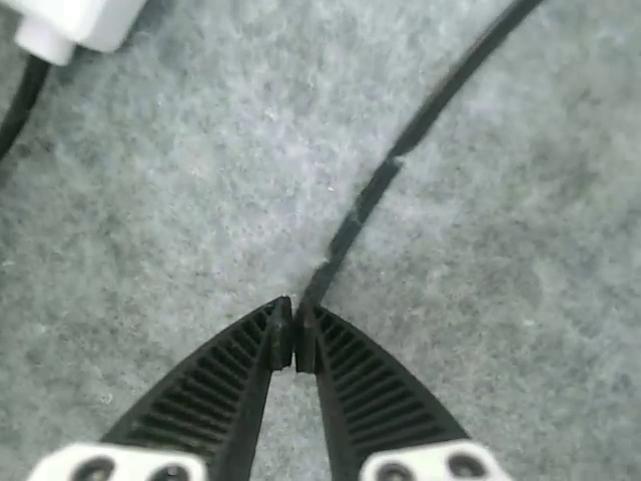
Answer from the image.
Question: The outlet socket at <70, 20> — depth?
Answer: 10.3 cm

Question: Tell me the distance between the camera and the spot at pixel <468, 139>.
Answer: 12.6 cm

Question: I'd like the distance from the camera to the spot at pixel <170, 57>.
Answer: 12.2 cm

